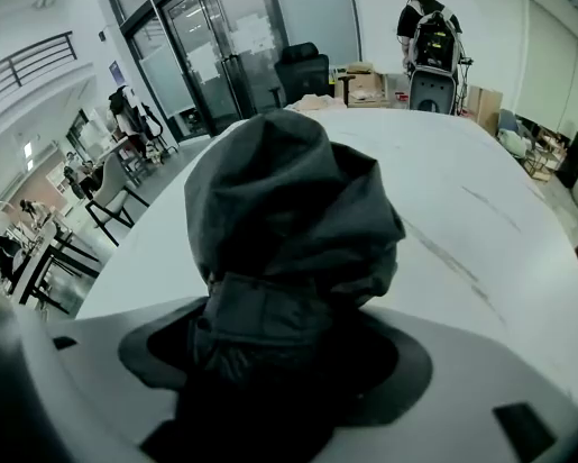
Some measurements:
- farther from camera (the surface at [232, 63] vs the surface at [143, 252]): surface at [232, 63]
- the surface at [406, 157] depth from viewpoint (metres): 0.2
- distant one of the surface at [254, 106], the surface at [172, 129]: surface at [172, 129]
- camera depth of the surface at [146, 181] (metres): 2.4
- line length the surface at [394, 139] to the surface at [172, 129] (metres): 4.1
